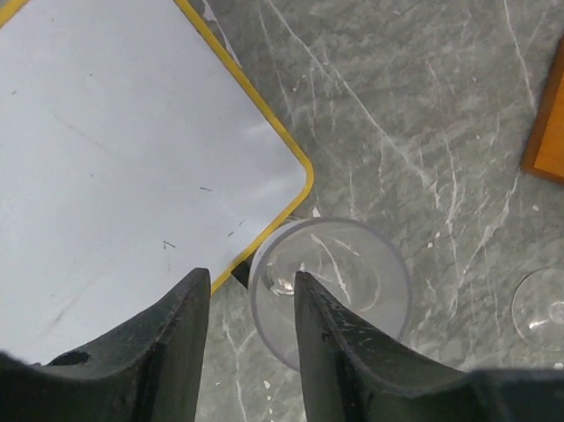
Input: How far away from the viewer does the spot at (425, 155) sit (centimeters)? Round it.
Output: 36 cm.
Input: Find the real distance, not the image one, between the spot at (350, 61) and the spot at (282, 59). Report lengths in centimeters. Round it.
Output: 6 cm.
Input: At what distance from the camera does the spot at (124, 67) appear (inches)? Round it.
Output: 9 in.
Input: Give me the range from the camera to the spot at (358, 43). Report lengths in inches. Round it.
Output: 14 in.
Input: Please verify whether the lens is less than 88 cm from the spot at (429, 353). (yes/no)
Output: Yes.
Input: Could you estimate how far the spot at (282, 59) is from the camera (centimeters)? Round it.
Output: 36 cm.
